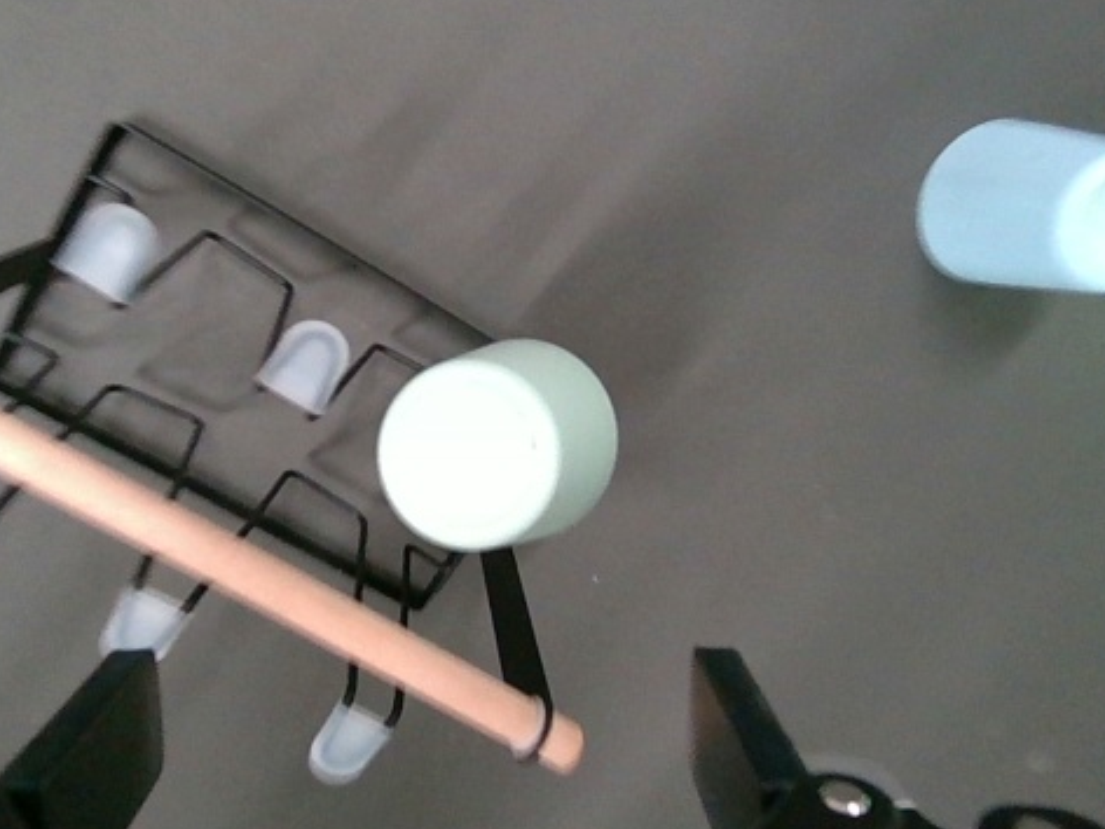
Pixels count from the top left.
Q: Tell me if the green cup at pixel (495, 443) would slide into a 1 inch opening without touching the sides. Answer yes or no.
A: no
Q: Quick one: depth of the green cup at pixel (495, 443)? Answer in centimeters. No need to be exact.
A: 26 centimeters
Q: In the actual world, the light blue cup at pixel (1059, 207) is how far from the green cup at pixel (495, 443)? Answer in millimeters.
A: 253 millimeters
